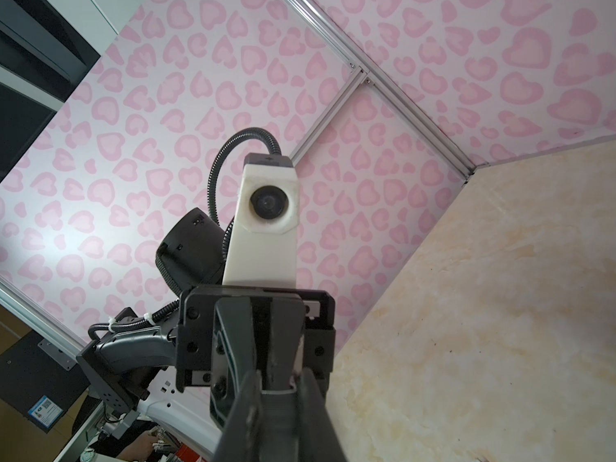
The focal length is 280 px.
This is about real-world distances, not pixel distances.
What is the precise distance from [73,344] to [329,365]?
2.583 feet

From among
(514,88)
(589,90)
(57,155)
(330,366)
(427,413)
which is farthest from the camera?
(57,155)

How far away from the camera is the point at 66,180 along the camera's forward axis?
2.139 ft

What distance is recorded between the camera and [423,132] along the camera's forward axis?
0.81m

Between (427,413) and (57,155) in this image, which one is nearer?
(427,413)

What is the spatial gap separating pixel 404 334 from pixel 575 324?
0.26 meters

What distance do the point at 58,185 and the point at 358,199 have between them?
2.678ft

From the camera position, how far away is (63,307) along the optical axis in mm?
666

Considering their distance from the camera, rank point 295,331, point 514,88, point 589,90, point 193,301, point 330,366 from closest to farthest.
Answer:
point 295,331, point 193,301, point 330,366, point 589,90, point 514,88

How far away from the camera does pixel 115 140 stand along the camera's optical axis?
2.205 feet

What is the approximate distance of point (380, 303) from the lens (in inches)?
28.29

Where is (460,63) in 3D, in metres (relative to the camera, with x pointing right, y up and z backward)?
(0.312, 0.327, -0.611)

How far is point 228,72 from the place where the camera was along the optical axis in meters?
0.72

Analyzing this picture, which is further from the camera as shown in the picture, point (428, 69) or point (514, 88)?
point (428, 69)

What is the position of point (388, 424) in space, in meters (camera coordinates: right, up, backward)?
(0.129, -0.299, -0.474)

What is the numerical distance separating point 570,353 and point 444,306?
200 millimetres

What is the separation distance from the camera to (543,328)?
1.299 ft

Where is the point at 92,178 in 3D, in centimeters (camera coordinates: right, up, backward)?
(-57.6, 13.2, -66.5)

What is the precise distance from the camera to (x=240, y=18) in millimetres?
714

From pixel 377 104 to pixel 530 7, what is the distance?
36.5 cm

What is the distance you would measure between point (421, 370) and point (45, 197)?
0.94 meters

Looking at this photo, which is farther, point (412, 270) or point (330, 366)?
point (412, 270)

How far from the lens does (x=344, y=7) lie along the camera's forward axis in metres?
0.68
